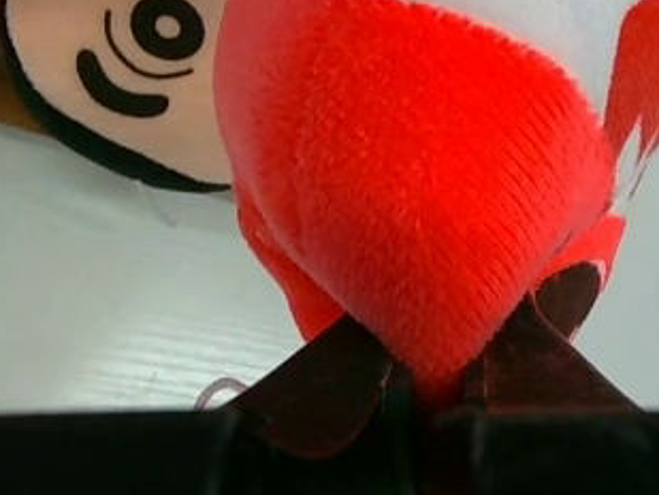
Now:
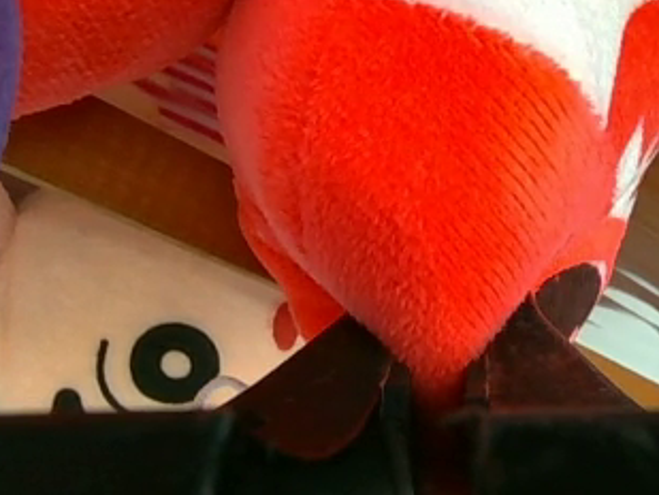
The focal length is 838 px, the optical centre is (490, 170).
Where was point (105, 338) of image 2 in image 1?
[108, 8]
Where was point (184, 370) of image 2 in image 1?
[175, 31]
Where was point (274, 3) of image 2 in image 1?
moved
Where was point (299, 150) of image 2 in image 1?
moved
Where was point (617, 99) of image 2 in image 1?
moved
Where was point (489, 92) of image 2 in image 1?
moved
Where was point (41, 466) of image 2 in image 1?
on the gripper
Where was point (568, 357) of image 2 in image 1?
on the gripper
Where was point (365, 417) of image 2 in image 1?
on the gripper
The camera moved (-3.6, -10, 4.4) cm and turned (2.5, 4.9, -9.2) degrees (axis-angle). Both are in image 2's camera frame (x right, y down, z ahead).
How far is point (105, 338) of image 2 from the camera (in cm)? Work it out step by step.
In image 1: (108, 8)
Lens distortion: small
Corrected for the turn = (108, 8) rotated by (-2.5, -4.9, 9.2) degrees = (52, -27)
Parallax in y = -27 − 338 = -365 px
Pixels from centre = -27 − 170 = -197 px
Depth = (focal length × move down − pixels from centre × move ahead) / parallax = (838 × (-10) − (-197) × 4.4) / (-365) = (-8380 − (-866.8)) / (-365) = -7513.2 / (-365) = 20.6 cm
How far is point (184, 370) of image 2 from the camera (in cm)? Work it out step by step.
In image 1: (175, 31)
Lens distortion: small
Corrected for the turn = (175, 31) rotated by (-2.5, -4.9, 9.2) degrees = (118, 8)
Parallax in y = 8 − 370 = -362 px
Pixels from centre = 8 − 170 = -162 px
Depth = (focal length × move down − pixels from centre × move ahead) / parallax = (838 × (-10) − (-162) × 4.4) / (-362) = (-8380 − (-712.8)) / (-362) = -7667.2 / (-362) = 21.2 cm
